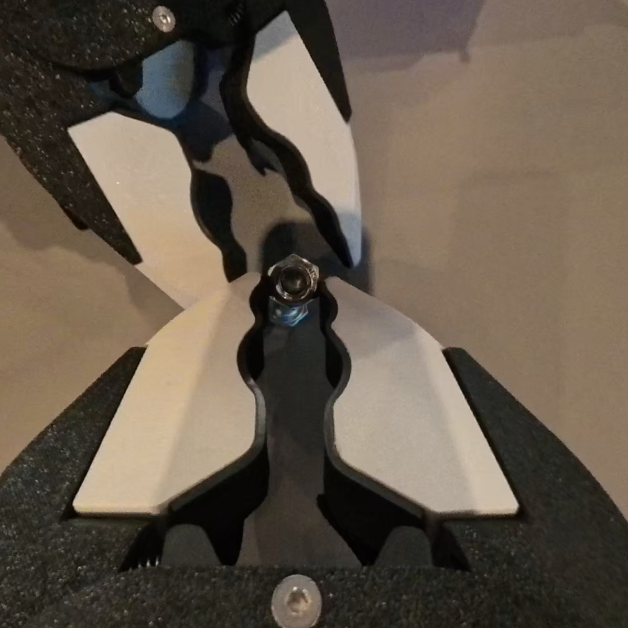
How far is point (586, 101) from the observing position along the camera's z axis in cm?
23.2

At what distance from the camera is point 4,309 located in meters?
0.166

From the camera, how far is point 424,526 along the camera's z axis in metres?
0.062

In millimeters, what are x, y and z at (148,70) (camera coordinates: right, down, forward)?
(-53, -77, 131)

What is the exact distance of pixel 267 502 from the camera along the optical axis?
159 millimetres

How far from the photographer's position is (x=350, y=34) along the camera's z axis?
22.7cm

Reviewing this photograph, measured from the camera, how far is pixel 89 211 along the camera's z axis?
0.116m

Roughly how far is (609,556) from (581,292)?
0.169 m

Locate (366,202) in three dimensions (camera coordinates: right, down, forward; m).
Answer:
(0.024, -0.053, 0.200)

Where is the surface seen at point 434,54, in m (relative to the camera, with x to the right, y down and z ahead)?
(0.064, -0.141, 0.230)

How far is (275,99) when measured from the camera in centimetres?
13.3

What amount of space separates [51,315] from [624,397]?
0.799ft

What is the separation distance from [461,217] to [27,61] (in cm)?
17.4

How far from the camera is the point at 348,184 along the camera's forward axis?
6.13 inches

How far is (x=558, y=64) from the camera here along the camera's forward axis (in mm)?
237
